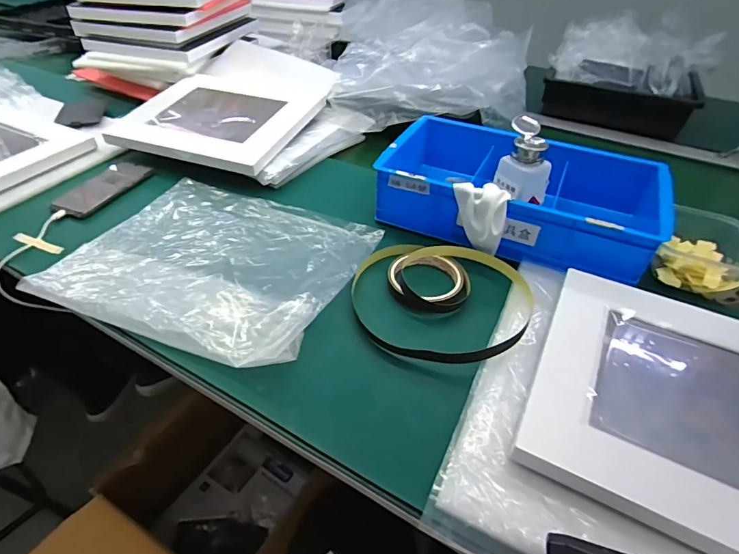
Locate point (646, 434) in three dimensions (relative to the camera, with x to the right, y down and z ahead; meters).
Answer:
(0.227, 0.130, 0.366)

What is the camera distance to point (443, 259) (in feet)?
1.790

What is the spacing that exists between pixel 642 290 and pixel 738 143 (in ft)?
1.787

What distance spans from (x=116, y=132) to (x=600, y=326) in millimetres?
760

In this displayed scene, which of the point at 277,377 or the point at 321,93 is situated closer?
the point at 277,377

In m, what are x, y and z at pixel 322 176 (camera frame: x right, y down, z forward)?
(-0.077, -0.162, 0.706)

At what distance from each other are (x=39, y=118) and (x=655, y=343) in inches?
40.71

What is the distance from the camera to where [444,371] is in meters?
0.433

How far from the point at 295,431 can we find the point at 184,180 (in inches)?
18.36

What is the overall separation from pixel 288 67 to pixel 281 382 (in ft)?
2.227

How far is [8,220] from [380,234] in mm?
526

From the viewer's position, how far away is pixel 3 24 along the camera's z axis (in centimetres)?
118.2

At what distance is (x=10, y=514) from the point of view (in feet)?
3.191

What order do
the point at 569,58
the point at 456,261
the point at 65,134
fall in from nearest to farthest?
1. the point at 456,261
2. the point at 65,134
3. the point at 569,58

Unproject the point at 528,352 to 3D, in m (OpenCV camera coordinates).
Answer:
(0.155, 0.075, 0.435)

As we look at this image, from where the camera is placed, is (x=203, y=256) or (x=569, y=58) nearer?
(x=203, y=256)

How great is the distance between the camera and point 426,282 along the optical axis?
0.552 m

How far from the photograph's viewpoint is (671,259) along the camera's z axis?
0.539 metres

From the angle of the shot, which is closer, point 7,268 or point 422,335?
point 422,335

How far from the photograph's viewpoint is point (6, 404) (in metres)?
0.764

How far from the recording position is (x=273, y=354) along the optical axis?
0.445 metres

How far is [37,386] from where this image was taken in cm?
119.1

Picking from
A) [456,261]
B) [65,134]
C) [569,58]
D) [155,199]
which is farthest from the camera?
[569,58]
